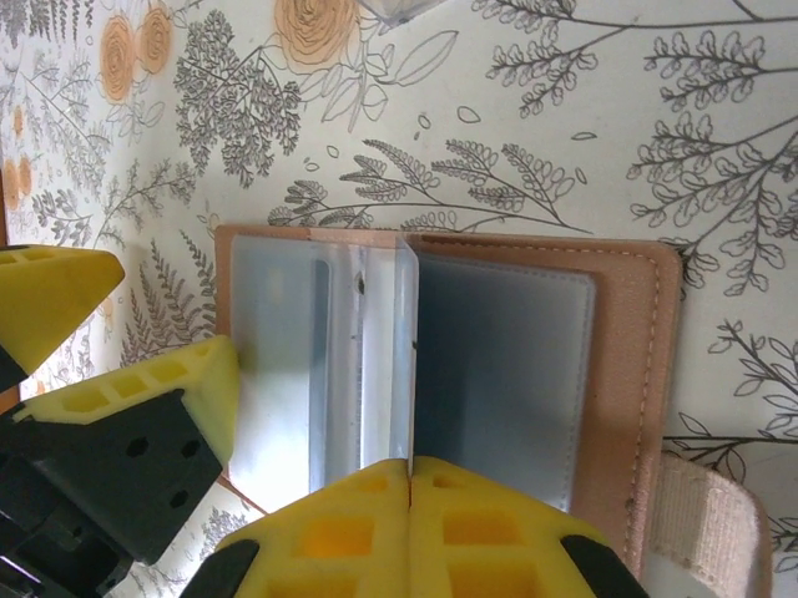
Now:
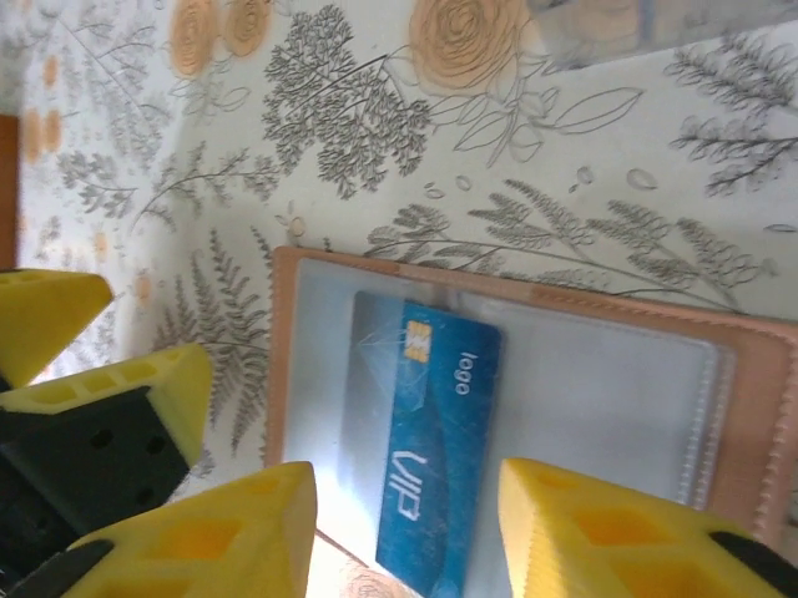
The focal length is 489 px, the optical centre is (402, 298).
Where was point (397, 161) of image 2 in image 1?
[280, 142]
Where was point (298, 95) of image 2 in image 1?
[201, 99]
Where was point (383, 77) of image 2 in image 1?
[261, 67]
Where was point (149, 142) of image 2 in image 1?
[96, 169]
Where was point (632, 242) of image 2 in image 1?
[469, 176]
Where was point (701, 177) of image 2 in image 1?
[513, 102]
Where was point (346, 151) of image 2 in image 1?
[241, 142]
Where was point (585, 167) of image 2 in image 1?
[423, 113]
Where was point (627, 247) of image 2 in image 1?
[466, 182]
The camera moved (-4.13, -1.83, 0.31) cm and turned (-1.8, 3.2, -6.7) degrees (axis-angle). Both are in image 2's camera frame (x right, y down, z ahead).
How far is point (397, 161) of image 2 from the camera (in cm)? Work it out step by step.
Same point in image 1: (280, 142)
Lens distortion: small
Corrected for the turn = (280, 142) rotated by (1.8, -3.2, 6.7) degrees = (270, 107)
Shift in x = 270 - 397 = -127 px
Pixels from centre = 270 - 402 = -132 px
Depth = (focal length * move right - pixels from centre * move ahead) / shift = (489 * (-4.13) - (-132) * 0.31) / (-127) = (-2019.57 - (-40.92)) / (-127) = -1978.65 / (-127) = 15.6 cm
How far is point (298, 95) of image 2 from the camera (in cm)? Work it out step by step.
Same point in image 1: (201, 99)
Lens distortion: small
Corrected for the turn = (201, 99) rotated by (1.8, -3.2, 6.7) degrees = (192, 51)
Shift in x = 192 - 298 = -106 px
Pixels from centre = 192 - 402 = -210 px
Depth = (focal length * move right - pixels from centre * move ahead) / shift = (489 * (-4.13) - (-210) * 0.31) / (-106) = (-2019.57 - (-65.1)) / (-106) = -1954.47 / (-106) = 18.4 cm
